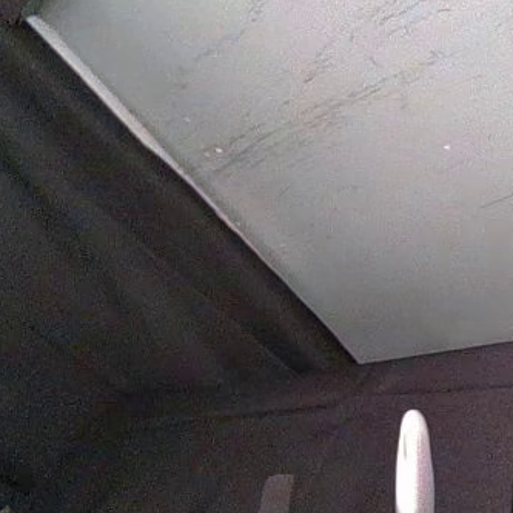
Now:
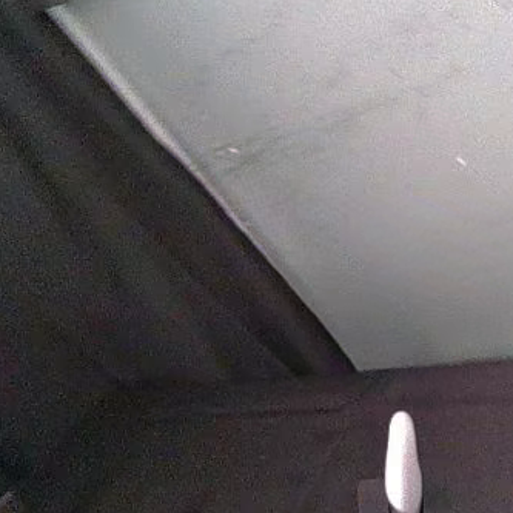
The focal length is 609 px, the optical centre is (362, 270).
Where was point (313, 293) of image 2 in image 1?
[310, 290]
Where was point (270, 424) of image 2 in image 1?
[268, 423]
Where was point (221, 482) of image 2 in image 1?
[221, 485]
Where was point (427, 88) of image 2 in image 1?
[408, 75]
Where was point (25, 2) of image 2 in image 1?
[0, 13]
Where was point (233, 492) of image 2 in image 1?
[233, 493]
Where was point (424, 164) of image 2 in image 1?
[411, 152]
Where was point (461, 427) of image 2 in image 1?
[456, 415]
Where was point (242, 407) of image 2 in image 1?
[240, 408]
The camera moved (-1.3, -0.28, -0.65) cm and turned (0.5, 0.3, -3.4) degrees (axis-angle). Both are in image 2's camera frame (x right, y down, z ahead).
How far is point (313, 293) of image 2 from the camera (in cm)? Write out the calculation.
Match in image 1: (310, 290)
Lens distortion: small
Without the rotation = (310, 290) rotated by (-0.5, -0.3, 3.4) degrees = (306, 292)
Parallax in x = 306 − 313 = -7 px, too small to triangulate
Depth ≈ 102.1 cm
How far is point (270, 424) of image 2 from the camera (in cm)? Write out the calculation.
Match in image 1: (268, 423)
Lens distortion: small
Without the rotation = (268, 423) rotated by (-0.5, -0.3, 3.4) degrees = (255, 423)
Parallax in x = 255 − 270 = -15 px
Pixels from centre = 255 − 362 = -107 px
Depth = (focal length × move right − pixels from centre × move ahead) ÷ parallax = (609 × (-1.3) − (-107) × (-0.65)) ÷ (-15) = (-791.7 − 69.55) ÷ (-15) = -861.25 ÷ (-15) = 57.4 cm
